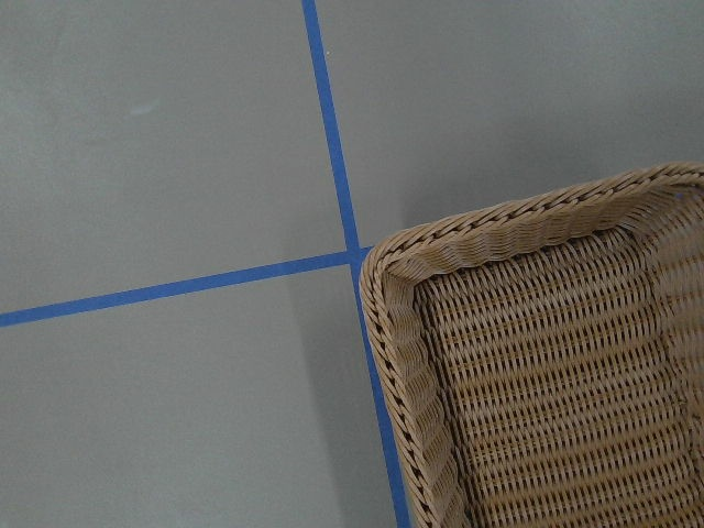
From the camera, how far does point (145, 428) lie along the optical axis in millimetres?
390

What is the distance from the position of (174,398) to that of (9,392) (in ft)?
0.42

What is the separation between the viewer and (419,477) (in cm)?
31.8

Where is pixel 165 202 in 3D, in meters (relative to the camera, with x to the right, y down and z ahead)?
(-0.145, -0.049, 0.398)

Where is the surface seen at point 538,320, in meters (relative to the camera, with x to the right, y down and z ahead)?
(0.135, 0.039, 0.369)

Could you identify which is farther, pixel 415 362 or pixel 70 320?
pixel 70 320

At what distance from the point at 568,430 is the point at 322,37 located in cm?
34.8

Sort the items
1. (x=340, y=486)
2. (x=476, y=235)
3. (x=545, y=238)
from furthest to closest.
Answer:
(x=340, y=486) → (x=545, y=238) → (x=476, y=235)

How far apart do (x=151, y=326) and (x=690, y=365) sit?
391 millimetres

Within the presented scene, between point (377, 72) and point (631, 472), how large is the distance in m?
0.35

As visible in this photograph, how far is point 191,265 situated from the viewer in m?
0.40

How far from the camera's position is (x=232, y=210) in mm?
397

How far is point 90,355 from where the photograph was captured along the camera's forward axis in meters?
0.39

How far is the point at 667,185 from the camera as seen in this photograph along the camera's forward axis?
31.9 cm

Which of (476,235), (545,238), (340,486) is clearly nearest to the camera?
(476,235)

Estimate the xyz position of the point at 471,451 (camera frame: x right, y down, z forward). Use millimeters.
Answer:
(86, 134, 368)

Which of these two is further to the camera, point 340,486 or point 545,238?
point 340,486

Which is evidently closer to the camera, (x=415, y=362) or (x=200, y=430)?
(x=415, y=362)

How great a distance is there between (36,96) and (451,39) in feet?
1.09

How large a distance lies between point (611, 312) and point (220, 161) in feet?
1.02

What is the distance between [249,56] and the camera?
402 mm

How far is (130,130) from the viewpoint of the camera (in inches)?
15.81

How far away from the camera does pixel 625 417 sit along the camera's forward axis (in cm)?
36.0
